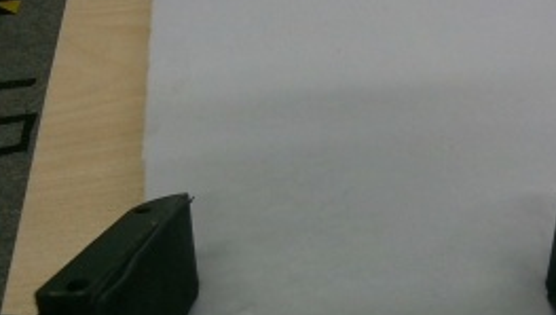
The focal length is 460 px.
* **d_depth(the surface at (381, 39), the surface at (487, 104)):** 2.2 centimeters
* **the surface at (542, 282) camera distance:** 8.4 centimeters
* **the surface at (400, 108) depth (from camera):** 11.4 centimeters
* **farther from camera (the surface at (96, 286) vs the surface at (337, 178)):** the surface at (337, 178)
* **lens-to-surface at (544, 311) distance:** 8.0 centimeters
